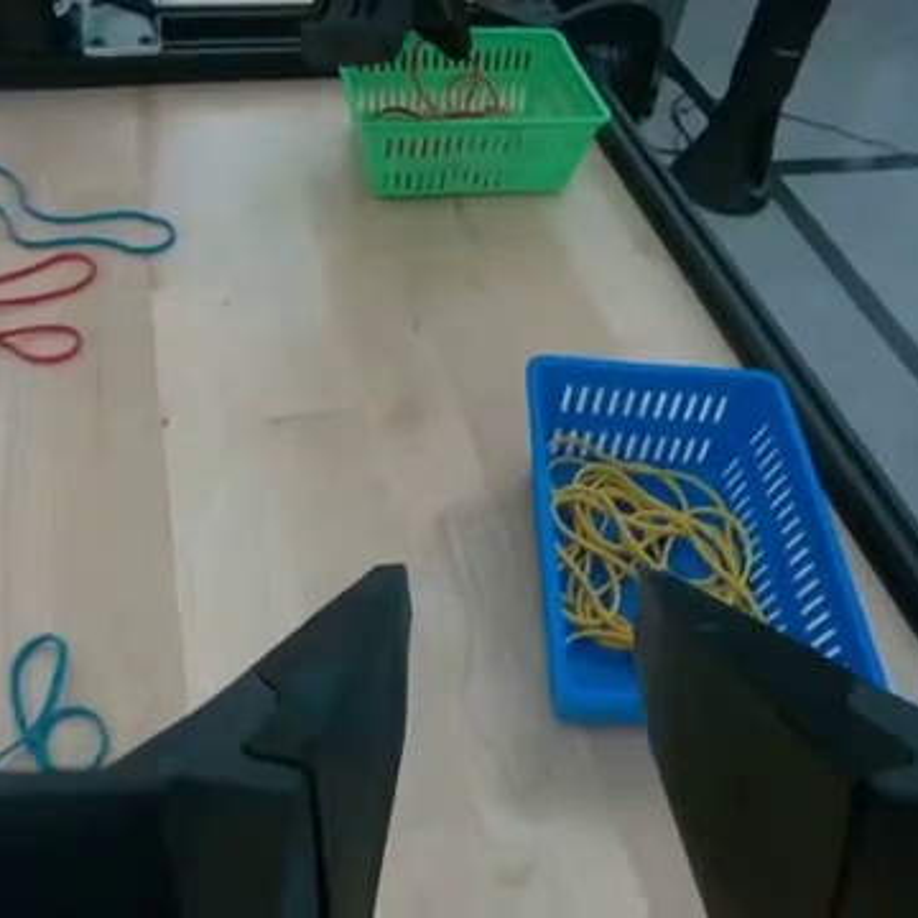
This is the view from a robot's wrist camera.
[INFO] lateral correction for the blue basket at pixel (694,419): right by 10.1 cm
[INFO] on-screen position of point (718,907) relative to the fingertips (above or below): below
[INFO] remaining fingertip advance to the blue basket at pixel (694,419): 26.1 cm
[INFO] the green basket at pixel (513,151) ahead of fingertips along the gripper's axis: 42.6 cm
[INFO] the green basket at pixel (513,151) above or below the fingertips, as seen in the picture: above
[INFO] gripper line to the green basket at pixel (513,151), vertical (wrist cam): up by 5.7 cm
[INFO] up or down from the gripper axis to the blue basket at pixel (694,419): down
